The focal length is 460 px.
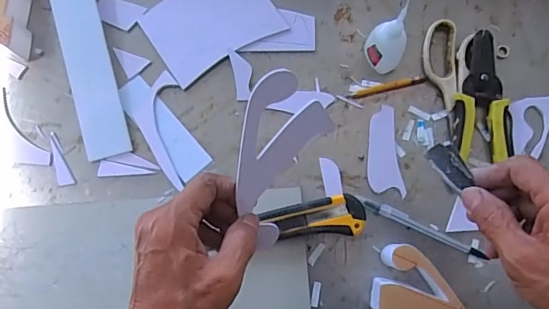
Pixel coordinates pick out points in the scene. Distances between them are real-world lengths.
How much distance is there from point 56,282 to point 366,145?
36.1 centimetres

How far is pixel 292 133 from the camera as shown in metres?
0.345

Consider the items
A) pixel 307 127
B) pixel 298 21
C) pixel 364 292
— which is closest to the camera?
pixel 307 127

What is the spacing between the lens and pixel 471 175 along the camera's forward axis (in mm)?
350

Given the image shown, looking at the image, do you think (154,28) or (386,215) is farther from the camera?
(154,28)

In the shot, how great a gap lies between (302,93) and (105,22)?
24.3cm

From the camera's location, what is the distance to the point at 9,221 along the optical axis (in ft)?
1.613

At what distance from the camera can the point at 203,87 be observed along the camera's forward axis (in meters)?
0.522

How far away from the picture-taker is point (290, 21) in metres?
0.528

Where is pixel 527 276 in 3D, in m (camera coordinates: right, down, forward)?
(0.156, 0.075, 0.284)

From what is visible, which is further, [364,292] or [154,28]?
[154,28]

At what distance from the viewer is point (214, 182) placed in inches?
13.14

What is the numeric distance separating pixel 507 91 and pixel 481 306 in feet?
0.757

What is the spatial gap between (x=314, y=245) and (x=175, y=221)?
0.218 m

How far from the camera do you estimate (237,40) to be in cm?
52.5

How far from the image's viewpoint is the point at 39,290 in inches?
19.03

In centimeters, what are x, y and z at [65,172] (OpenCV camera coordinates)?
(-23.0, 2.0, 50.7)

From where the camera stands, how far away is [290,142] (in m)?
0.347

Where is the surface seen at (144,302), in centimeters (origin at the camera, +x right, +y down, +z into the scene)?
(-8.6, 9.7, 30.4)

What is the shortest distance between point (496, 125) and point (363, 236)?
7.27 inches

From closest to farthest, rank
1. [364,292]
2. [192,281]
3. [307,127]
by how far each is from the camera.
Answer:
1. [192,281]
2. [307,127]
3. [364,292]

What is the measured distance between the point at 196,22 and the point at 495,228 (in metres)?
0.386
